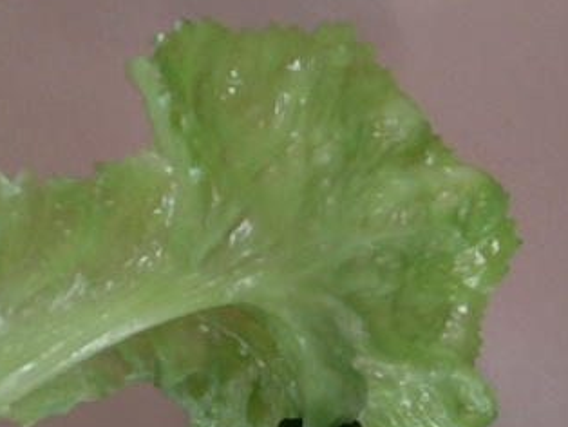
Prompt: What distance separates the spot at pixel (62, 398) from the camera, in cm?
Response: Seen from the camera, the spot at pixel (62, 398) lies at a depth of 15.7 centimeters.

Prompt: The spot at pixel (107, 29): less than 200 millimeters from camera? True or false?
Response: False.

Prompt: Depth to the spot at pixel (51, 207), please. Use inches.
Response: Measured from the camera, the spot at pixel (51, 207) is 5.7 inches away.

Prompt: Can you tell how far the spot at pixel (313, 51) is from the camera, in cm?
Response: Seen from the camera, the spot at pixel (313, 51) lies at a depth of 14.4 centimeters.

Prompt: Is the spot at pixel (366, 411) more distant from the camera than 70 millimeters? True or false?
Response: True.

